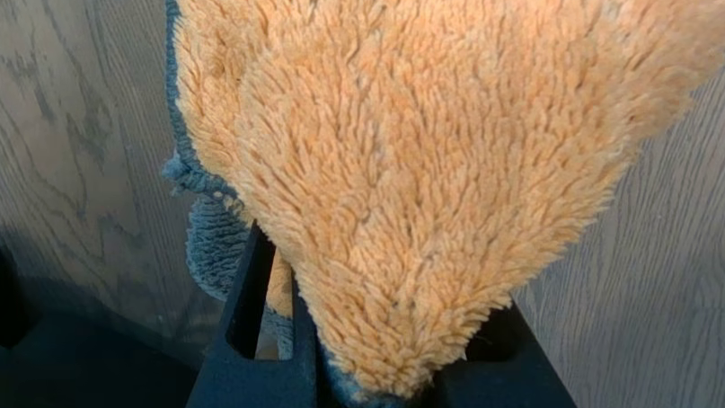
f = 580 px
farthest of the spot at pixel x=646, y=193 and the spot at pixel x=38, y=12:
The spot at pixel x=646, y=193.
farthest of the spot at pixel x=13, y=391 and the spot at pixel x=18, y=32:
The spot at pixel x=18, y=32.
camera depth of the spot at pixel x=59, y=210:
49 cm.
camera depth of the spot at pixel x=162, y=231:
51 cm.
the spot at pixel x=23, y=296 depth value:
53 cm.
